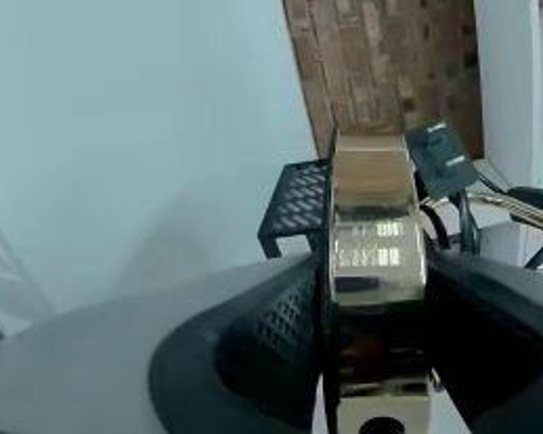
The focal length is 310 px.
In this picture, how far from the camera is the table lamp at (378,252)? 3.9 inches
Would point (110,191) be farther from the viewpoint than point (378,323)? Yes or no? yes
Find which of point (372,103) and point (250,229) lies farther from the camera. point (372,103)
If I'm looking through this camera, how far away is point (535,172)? 17.7 inches
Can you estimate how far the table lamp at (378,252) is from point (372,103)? 28.9 inches
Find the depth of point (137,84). 13.3 inches
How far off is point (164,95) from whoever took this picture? 15.2 inches
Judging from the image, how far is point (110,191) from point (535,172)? 25.3 inches
